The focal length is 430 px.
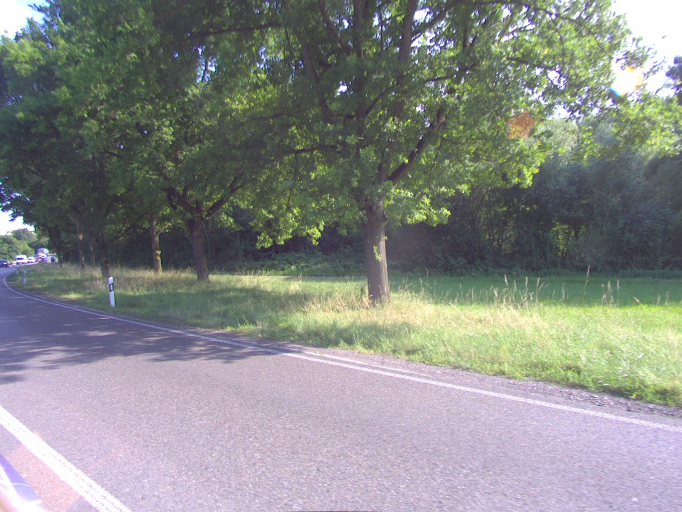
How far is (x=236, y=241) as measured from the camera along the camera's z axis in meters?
40.3

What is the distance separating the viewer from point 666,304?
49.9ft

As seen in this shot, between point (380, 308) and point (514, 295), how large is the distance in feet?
31.8

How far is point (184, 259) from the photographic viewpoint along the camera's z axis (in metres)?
45.0

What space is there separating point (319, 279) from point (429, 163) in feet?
52.6

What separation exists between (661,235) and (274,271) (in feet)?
87.8

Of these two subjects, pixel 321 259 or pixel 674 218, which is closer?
pixel 674 218

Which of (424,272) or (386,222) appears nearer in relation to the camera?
(386,222)

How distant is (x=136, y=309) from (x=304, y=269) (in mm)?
21471

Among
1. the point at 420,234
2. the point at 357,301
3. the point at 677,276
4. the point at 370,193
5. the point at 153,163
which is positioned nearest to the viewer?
the point at 370,193

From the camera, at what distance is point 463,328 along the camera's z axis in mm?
9128

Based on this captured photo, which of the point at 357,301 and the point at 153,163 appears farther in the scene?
the point at 153,163

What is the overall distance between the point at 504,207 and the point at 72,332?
27.5 metres

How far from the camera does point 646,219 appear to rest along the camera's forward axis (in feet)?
84.8

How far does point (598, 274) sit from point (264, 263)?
25915 millimetres

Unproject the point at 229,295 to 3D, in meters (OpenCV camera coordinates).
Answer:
(-4.04, 1.38, 15.33)

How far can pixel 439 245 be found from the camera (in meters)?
31.3

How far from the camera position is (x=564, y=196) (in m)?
27.0

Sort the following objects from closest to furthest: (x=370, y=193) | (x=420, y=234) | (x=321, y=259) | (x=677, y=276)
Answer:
(x=370, y=193) < (x=677, y=276) < (x=420, y=234) < (x=321, y=259)

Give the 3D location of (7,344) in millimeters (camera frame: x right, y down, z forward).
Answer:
(-6145, 1595, 7766)

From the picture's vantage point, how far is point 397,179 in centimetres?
1144

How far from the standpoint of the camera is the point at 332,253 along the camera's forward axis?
43494 millimetres

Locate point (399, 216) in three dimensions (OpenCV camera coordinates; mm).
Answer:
(1516, -990, 11142)
